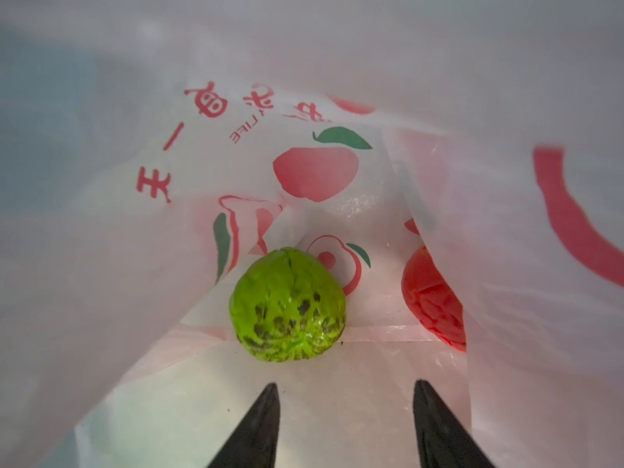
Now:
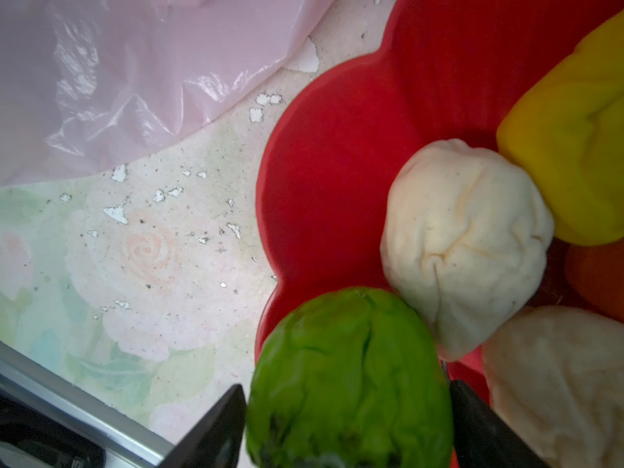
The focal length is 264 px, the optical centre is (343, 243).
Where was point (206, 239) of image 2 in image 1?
out of view
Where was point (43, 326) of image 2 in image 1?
out of view
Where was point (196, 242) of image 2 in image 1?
out of view
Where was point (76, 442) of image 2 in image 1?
out of view
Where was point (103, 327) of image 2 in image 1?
out of view
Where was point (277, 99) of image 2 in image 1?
out of view
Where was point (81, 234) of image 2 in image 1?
out of view
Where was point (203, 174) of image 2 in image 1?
out of view
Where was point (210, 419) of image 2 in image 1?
on the gripper
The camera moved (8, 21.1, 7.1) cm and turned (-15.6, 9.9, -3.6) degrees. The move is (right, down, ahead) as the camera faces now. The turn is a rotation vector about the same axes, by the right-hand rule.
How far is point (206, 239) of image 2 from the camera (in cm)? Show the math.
Same point in image 1: out of view, so can't triangulate
Depth by eye: about 16.0 cm
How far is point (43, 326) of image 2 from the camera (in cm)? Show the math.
Same point in image 1: out of view, so can't triangulate
Depth by eye: about 17.9 cm
